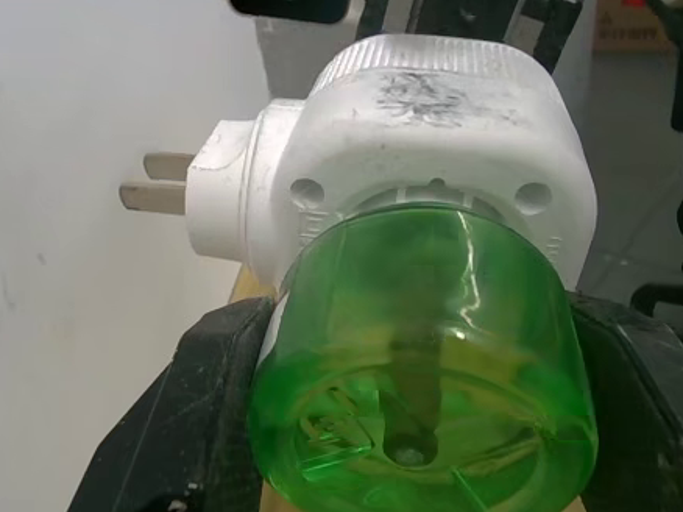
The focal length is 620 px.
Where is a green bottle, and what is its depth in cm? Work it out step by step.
Pixel: (423, 414)
Edges: (256, 374), (585, 374)
Span in pixels = 585 - 256 = 329 px
Actual span: about 3.9 cm
Distance from the camera = focal length * actual span / span in pixels = 620 * 3.9 / 329 = 7.3 cm
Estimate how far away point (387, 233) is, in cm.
8.0
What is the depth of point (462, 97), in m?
0.092
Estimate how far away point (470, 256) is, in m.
0.076
